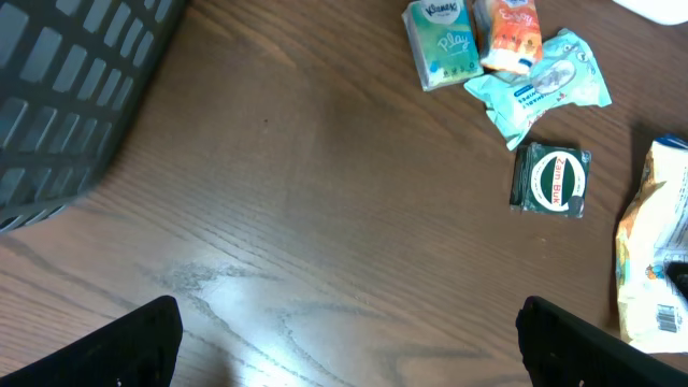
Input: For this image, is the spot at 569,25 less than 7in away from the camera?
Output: no
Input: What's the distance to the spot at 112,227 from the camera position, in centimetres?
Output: roughly 29.9cm
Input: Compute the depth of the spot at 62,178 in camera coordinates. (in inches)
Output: roughly 8.9in
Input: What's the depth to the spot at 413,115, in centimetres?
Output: roughly 32.8cm
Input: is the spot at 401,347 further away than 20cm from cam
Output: yes
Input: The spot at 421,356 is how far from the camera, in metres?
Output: roughly 0.337m
